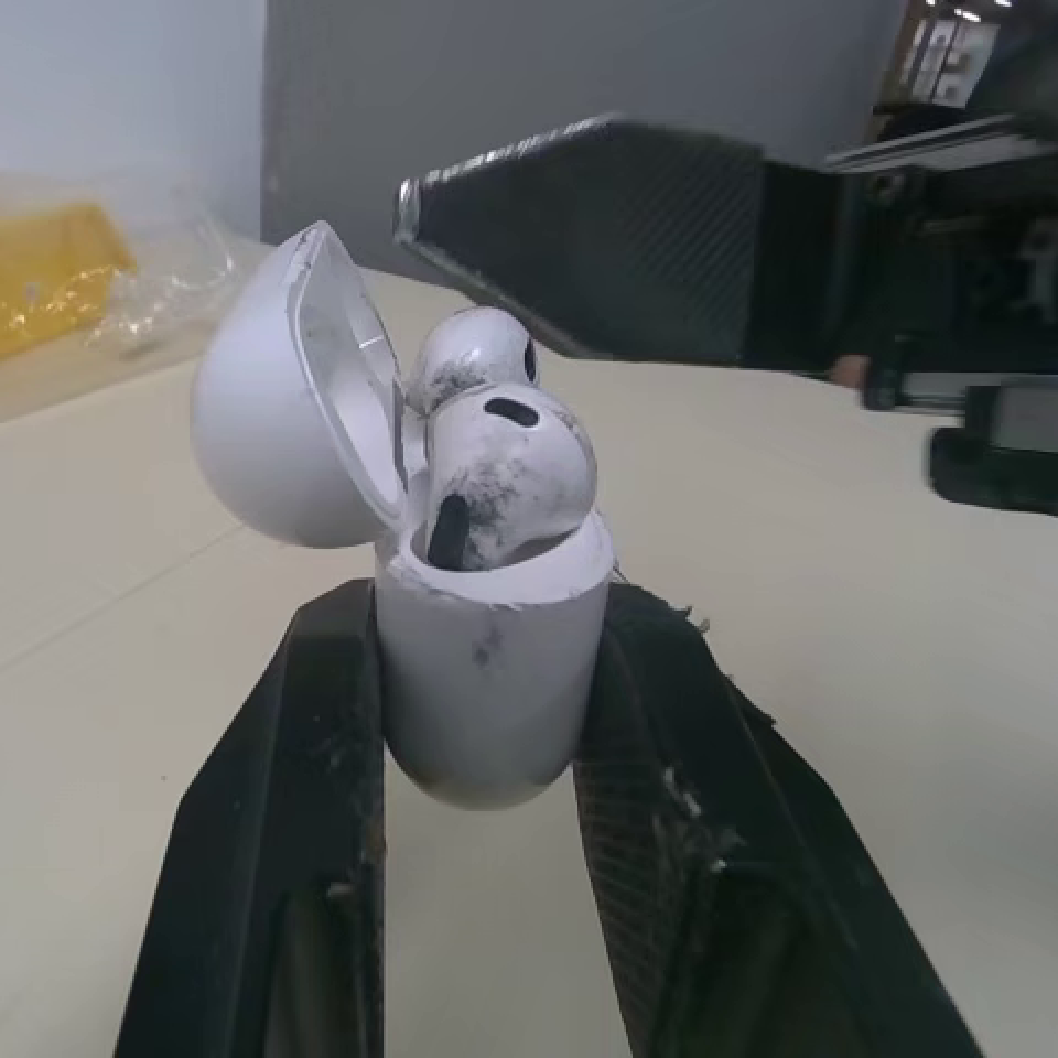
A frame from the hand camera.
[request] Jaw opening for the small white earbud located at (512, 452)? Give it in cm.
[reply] 1.4
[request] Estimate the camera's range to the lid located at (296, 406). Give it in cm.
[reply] 6.5
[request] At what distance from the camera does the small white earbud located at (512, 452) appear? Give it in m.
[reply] 0.069
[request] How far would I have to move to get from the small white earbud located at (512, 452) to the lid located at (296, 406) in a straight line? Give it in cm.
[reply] 1.7
